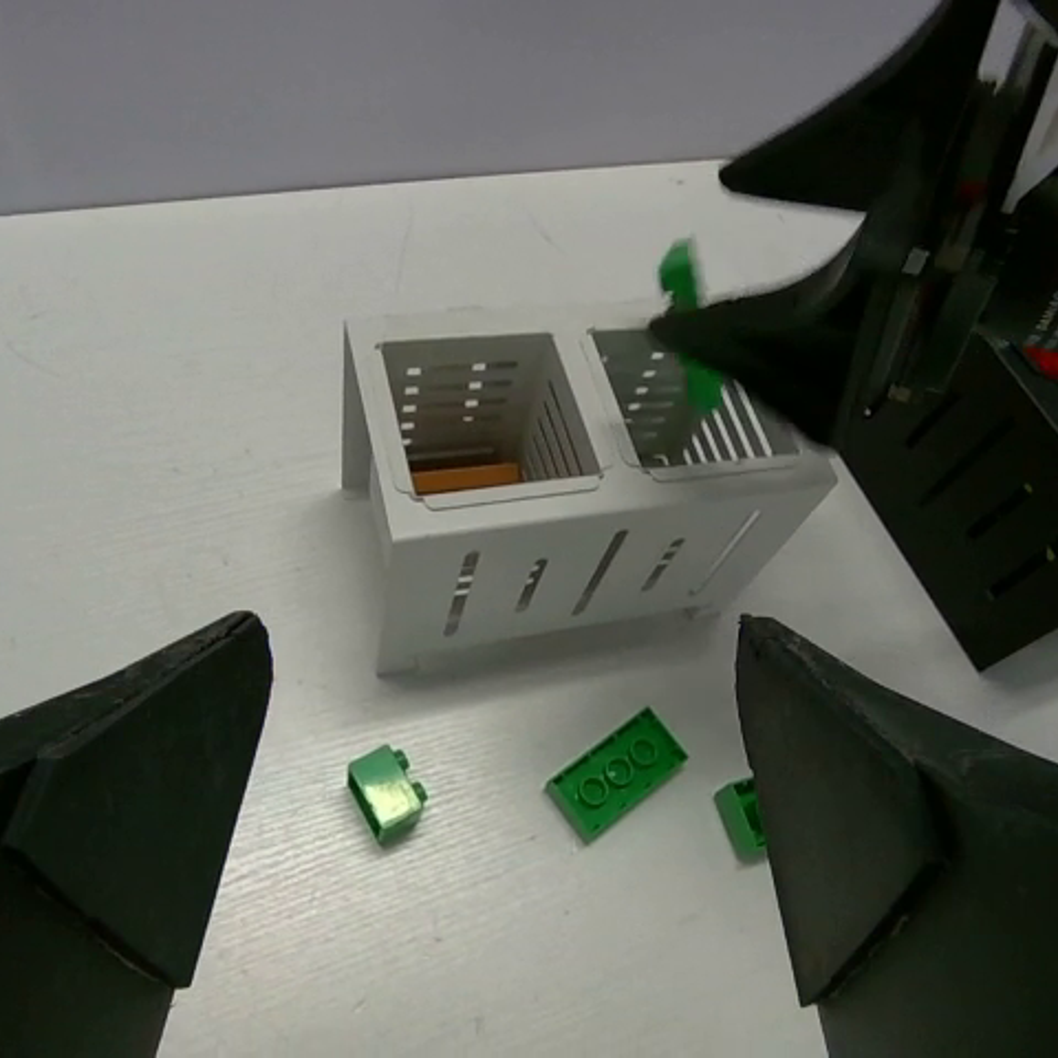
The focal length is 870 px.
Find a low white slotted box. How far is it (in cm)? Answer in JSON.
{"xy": [646, 508], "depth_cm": 33.7}
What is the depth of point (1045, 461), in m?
0.412
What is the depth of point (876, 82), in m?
0.261
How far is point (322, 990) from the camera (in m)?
0.346
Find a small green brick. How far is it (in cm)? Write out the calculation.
Position in the image: (735, 803)
Edges: (733, 783), (746, 857)
Size in the image = √((746 - 733)² + (857 - 783)²) = 75 px
Real size ≈ 3.5 cm
Distance from the camera = focal length × real size / size in the image = 870 × 3.5 / 75 = 40.6 cm
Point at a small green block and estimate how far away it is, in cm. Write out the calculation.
Position in the image: (618, 772)
Edges: (596, 748), (638, 801)
Size in the image = √((638 - 596)² + (801 - 748)²) = 68 px
Real size ≈ 3.1 cm
Distance from the camera = focal length × real size / size in the image = 870 × 3.1 / 68 = 39.7 cm
